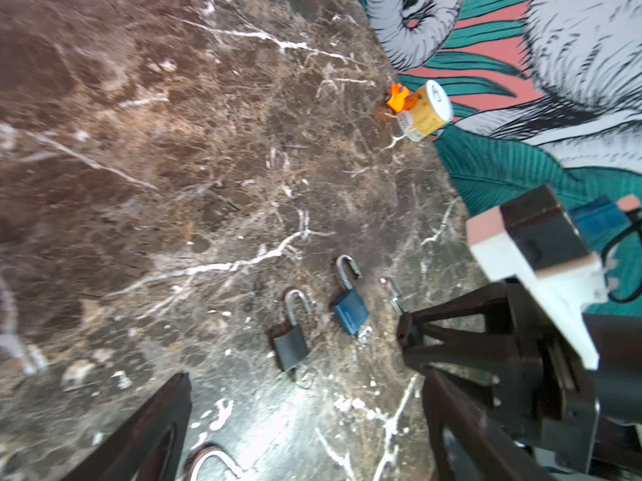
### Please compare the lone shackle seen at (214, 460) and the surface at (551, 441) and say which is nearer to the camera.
the surface at (551, 441)

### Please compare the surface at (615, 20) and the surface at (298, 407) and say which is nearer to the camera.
the surface at (298, 407)

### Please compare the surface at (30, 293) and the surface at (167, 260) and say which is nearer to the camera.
the surface at (30, 293)

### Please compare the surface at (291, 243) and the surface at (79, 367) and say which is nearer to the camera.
the surface at (79, 367)

